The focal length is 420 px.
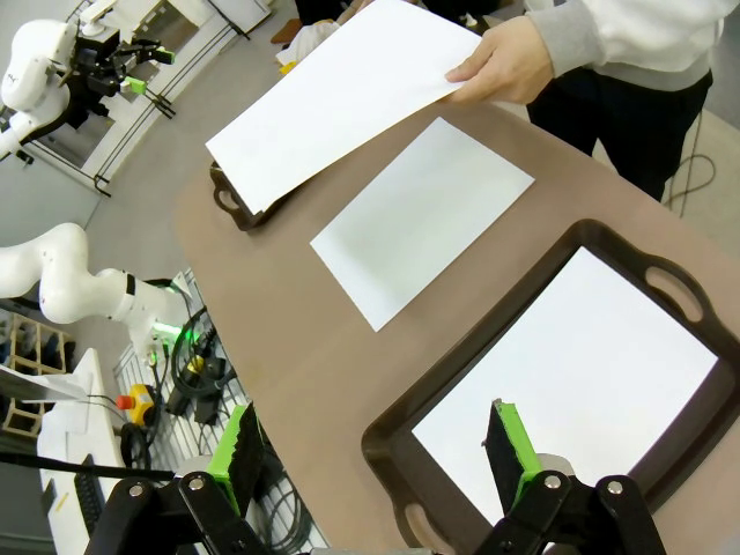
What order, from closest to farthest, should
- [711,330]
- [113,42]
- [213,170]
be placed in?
1. [711,330]
2. [113,42]
3. [213,170]

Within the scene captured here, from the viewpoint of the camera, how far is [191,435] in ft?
2.783

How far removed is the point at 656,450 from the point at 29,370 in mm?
3792

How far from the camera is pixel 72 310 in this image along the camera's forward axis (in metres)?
0.693

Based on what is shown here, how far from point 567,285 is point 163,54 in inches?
27.99

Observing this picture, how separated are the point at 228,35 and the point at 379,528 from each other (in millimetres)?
4518

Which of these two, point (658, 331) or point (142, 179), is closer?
point (658, 331)

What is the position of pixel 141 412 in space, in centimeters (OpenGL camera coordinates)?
(-57.2, -30.6, -90.0)

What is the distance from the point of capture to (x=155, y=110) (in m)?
3.656

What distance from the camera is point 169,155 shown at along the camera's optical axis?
3.244m

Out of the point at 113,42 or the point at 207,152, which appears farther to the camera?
the point at 207,152

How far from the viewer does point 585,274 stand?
43.6 centimetres

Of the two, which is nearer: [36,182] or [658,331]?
[658,331]

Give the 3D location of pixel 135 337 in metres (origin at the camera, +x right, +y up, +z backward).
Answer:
(-0.587, -0.119, -0.923)

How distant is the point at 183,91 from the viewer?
3747 mm

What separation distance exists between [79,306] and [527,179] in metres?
0.854

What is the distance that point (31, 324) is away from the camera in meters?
2.756

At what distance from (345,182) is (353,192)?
0.033m

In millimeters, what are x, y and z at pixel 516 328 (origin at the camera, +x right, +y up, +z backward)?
(166, -45, -457)

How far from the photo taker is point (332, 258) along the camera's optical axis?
0.638 metres

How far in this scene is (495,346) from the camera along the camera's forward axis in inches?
18.20

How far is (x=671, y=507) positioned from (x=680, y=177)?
55.52 inches

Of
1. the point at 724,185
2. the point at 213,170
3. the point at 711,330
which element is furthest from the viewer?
the point at 724,185
